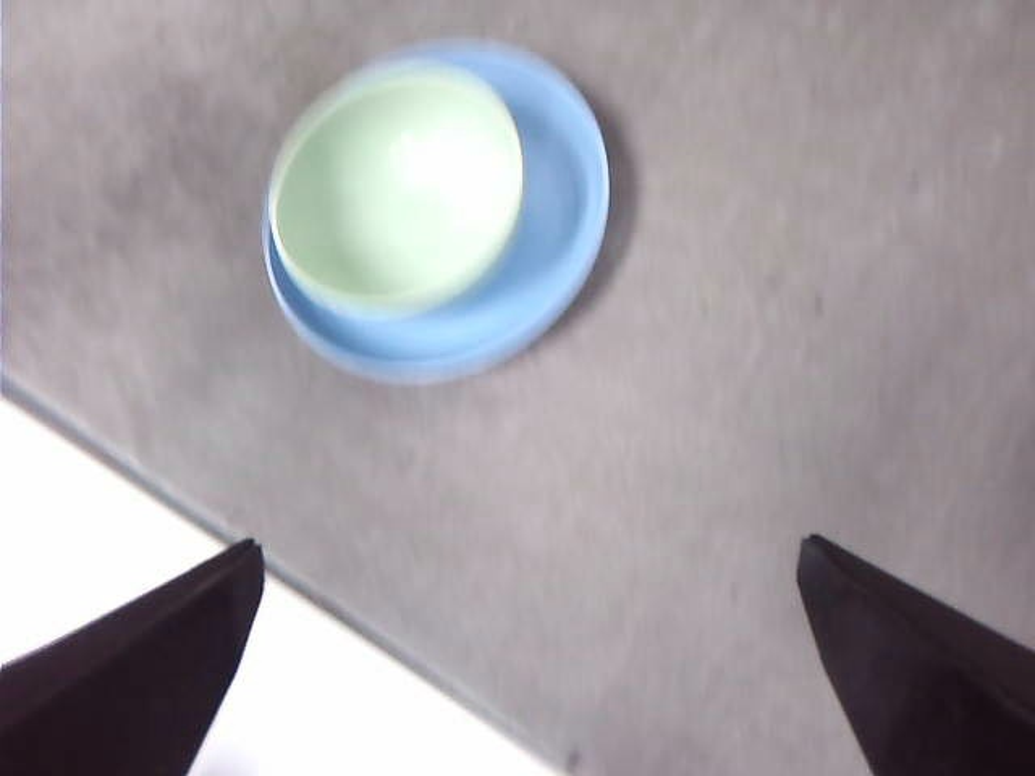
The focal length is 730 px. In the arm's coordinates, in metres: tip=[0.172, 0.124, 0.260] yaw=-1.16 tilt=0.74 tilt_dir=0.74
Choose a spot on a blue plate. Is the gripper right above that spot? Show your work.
Blue plate: pixel (461, 338)
Where the gripper would land: (671, 604)
Gap right in the image ≈ -0.105 m
Gap up in the image ≈ 0.137 m
Image right, in the arm's axes = (cos(yaw), sin(yaw)) = (cos(-1.16), sin(-1.16)) = (0.399, -0.917)
Image up, in the arm's axes = (-sin(yaw), cos(yaw)) = (0.917, 0.399)
Move = gap right × image right + gap up × image up = -0.105 × (0.399, -0.917) + 0.137 × (0.917, 0.399) = (0.084, 0.151) m
Target = tip + move = (0.172, 0.124) + (0.084, 0.151) = (0.256, 0.275) m
Length of the move = √(0.084² + 0.151²) = 0.173 m
Lined up (within 0.02 m)? 0.173 ≥ 0.02, so no
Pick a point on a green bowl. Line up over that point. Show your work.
Green bowl: pixel (397, 181)
Where the gripper would land: (671, 604)
Gap right in the image ≈ -0.145 m
Gap up in the image ≈ 0.236 m
Image right, in the arm's axes = (cos(yaw), sin(yaw)) = (cos(-1.16), sin(-1.16)) = (0.399, -0.917)
Image up, in the arm's axes = (-sin(yaw), cos(yaw)) = (0.917, 0.399)
Move = gap right × image right + gap up × image up = -0.145 × (0.399, -0.917) + 0.236 × (0.917, 0.399) = (0.159, 0.227) m
Target = tip + move = (0.172, 0.124) + (0.159, 0.227) = (0.331, 0.351) m
Length of the move = √(0.159² + 0.227²) = 0.277 m
Lined up before moving (within 0.02 m)? 0.277 ≥ 0.02, so no
